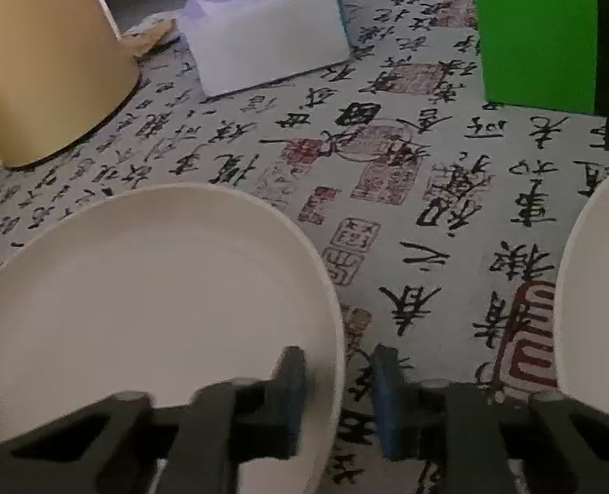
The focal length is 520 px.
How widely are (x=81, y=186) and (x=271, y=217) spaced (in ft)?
0.657

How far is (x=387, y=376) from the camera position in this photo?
0.367 ft

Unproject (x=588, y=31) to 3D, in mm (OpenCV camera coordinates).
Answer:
(136, -104, 210)

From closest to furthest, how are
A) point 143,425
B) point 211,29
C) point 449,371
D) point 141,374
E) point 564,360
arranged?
point 143,425 → point 564,360 → point 449,371 → point 141,374 → point 211,29

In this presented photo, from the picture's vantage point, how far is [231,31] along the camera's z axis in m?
0.320

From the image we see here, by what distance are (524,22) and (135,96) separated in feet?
1.009

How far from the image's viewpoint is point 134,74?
1.350 feet

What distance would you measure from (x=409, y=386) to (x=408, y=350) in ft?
0.275

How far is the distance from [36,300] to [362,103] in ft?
0.692

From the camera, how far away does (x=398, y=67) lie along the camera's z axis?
0.320 meters

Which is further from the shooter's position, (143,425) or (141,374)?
(141,374)

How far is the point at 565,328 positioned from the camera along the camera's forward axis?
141 millimetres

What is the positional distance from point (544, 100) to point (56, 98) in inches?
13.16

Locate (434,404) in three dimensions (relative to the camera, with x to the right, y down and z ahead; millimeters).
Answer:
(26, 32, 99)

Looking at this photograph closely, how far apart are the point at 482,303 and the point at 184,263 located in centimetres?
12.3

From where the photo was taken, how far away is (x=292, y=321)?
0.184m

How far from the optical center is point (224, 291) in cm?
20.6

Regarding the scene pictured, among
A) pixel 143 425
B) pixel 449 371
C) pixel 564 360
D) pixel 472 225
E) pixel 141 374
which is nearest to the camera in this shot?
pixel 143 425

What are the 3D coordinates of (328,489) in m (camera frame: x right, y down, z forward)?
(0.007, 0.079, 0.158)

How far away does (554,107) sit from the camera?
0.821 ft

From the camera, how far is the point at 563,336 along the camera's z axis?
13.8 centimetres

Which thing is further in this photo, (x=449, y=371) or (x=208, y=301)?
(x=208, y=301)

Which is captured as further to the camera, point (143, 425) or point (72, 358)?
point (72, 358)
